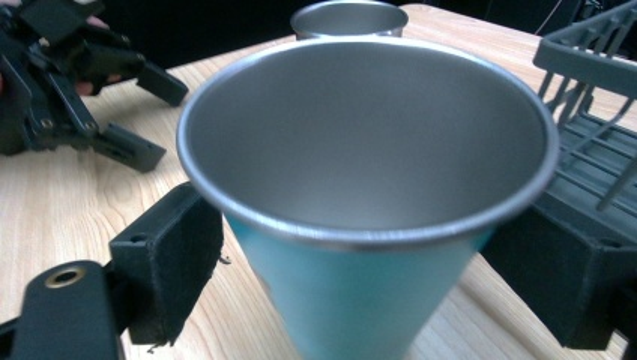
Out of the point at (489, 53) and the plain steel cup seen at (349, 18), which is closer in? plain steel cup seen at (349, 18)
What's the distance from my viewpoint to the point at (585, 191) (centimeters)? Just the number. 16.4
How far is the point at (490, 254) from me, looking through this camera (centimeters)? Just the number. 8.6
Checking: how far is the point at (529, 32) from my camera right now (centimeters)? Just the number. 118.0
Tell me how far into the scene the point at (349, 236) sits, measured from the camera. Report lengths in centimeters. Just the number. 4.8
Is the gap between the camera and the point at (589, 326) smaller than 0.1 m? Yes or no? Yes.
